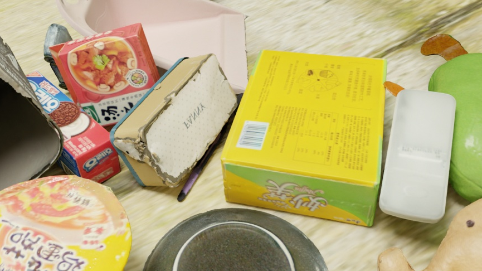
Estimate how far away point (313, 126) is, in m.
0.550
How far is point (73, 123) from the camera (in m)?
0.626
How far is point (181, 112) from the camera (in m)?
0.579
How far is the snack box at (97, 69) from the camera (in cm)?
64.8
